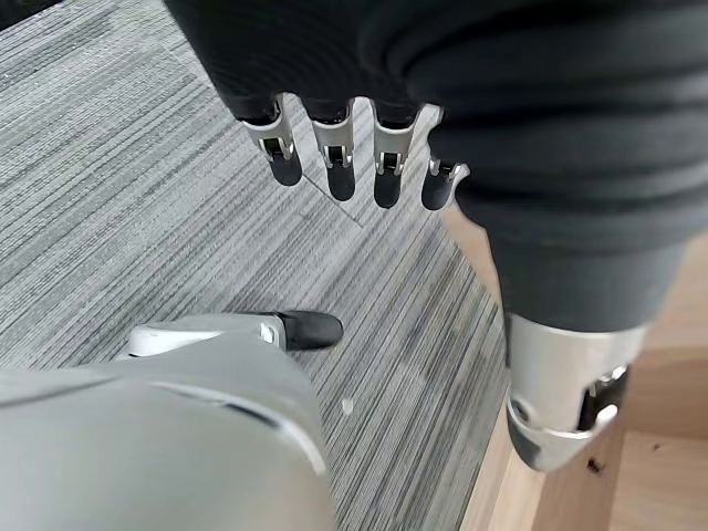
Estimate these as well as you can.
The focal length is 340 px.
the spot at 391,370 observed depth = 62.9 cm
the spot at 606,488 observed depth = 71.7 cm
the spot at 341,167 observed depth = 17.2 cm
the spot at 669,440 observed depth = 67.3 cm
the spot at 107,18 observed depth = 54.5 cm
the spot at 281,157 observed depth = 15.4 cm
